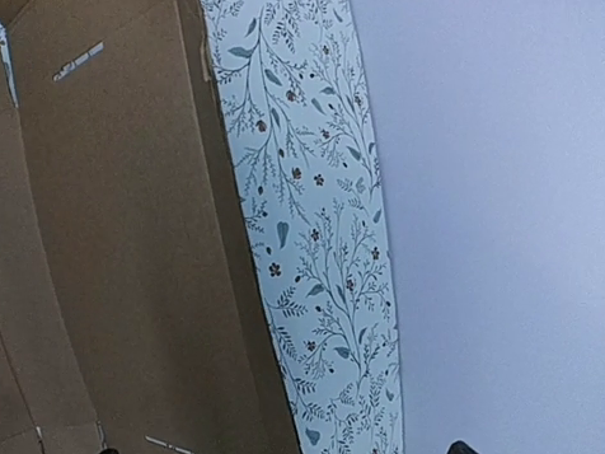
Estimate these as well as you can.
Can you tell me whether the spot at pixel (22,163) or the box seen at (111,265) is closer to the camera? I'd say the box seen at (111,265).
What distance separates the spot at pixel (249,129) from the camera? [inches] I'd estimate 19.6 in.
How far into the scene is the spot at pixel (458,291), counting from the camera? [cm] Roughly 57.8 cm.
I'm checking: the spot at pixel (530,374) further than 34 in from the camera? no
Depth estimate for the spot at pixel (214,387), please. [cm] Close to 21.6 cm.
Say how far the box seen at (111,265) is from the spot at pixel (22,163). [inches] approx 6.2 in
